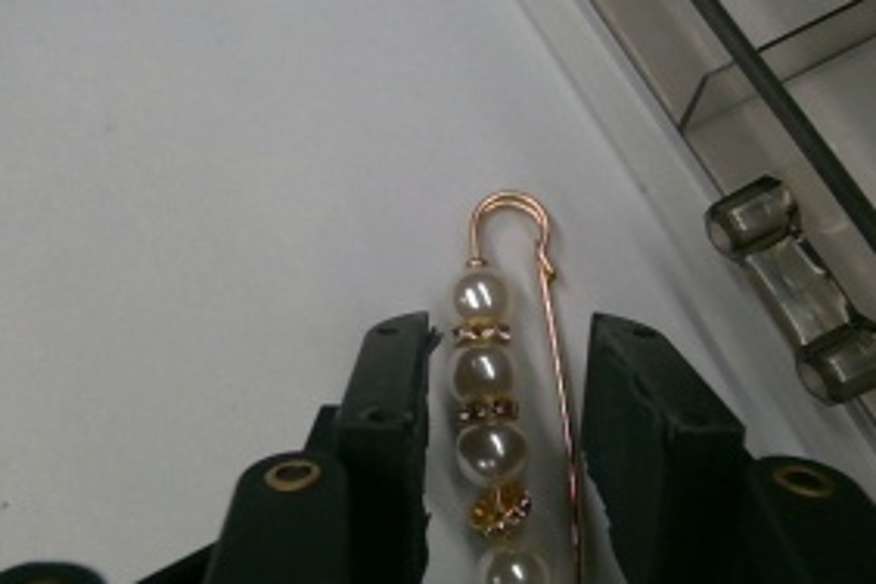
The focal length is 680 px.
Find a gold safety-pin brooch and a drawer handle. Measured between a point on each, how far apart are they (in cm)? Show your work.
Gold safety-pin brooch: pixel (507, 442), depth: about 10.4 cm
Drawer handle: pixel (806, 287), depth: about 10.1 cm
Difference across the image: about 5.1 cm
Depth difference = 10.4 - 10.1 = 0.3 cm
Distance = sqrt(difference across the image^2 + depth difference^2) = sqrt(5.1^2 + 0.3^2) = 5.1 cm
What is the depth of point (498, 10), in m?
0.135
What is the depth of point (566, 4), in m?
0.134
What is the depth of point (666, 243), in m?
0.119
